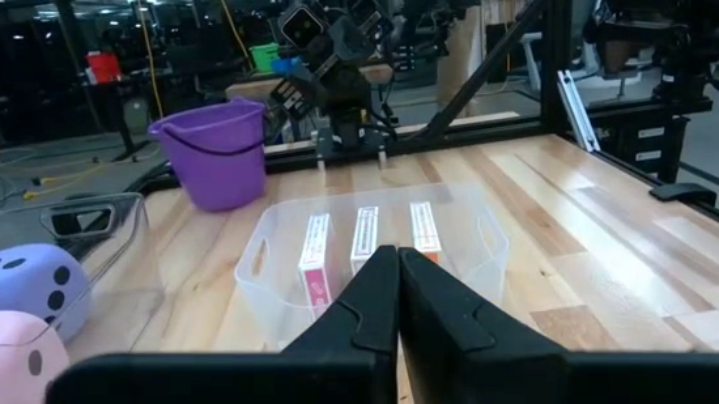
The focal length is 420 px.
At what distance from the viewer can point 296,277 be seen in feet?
1.328

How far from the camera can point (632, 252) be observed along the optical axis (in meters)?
0.415

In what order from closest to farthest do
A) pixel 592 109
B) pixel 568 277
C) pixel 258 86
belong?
pixel 568 277 → pixel 592 109 → pixel 258 86

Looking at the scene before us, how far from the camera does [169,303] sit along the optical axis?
448 mm

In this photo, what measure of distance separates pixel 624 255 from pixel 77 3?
5636 mm

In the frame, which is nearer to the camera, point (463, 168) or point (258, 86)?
point (463, 168)

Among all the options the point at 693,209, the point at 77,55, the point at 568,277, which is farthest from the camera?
the point at 77,55

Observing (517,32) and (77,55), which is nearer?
(517,32)

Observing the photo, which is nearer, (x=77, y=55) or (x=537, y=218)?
(x=537, y=218)

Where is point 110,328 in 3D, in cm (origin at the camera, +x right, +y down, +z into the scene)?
(-24.8, 12.6, 42.1)

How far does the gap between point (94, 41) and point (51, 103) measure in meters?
0.942

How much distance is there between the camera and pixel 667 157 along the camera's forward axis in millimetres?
805

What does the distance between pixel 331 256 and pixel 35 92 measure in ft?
19.328

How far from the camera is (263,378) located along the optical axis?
0.115ft

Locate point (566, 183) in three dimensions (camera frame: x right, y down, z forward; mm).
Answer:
(286, -25, 580)

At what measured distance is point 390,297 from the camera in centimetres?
7.6

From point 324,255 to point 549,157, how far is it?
19.01 inches

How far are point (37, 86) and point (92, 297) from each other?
569.9 centimetres

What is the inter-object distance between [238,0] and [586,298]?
4894mm

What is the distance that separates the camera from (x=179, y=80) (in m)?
4.743

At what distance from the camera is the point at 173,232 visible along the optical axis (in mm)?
612

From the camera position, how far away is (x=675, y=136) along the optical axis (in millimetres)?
792

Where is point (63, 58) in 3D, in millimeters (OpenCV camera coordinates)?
(-3316, -1612, 4675)
